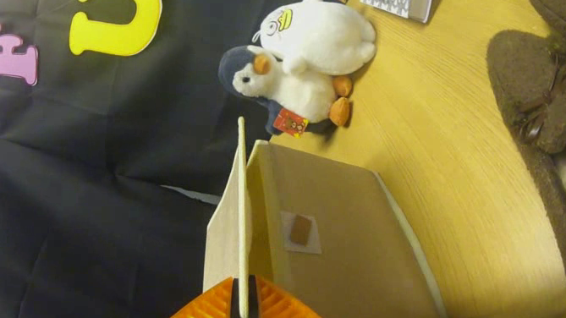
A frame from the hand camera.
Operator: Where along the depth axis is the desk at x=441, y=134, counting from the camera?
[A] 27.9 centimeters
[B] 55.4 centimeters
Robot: A
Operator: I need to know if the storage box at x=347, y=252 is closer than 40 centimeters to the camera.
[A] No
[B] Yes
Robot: B
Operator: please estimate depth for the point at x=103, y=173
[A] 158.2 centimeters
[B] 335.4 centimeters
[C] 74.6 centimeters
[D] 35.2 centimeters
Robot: C
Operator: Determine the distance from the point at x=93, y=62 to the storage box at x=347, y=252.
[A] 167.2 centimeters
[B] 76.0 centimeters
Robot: B
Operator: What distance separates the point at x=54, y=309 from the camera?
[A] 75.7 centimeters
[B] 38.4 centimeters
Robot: B
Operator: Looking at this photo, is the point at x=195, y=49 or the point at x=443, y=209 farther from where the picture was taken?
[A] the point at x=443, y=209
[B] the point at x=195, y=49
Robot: B
